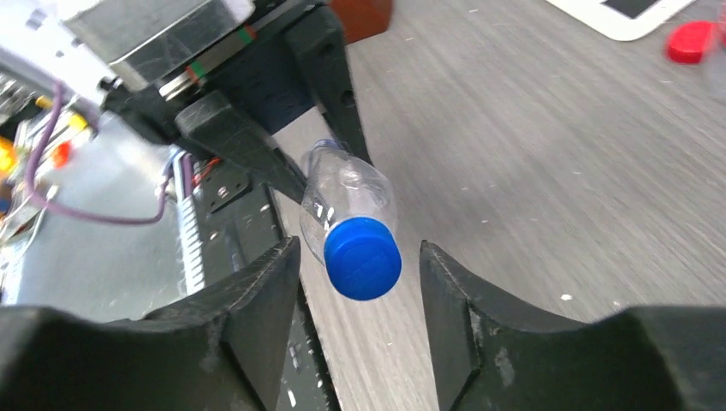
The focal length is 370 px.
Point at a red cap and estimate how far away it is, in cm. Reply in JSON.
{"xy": [689, 44], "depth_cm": 26.9}
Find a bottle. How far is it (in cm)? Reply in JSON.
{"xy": [348, 203], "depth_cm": 16.7}
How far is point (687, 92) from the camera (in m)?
0.269
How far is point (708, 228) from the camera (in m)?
0.234
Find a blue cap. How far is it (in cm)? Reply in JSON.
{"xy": [364, 265], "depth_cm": 14.1}
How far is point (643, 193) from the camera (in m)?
0.257
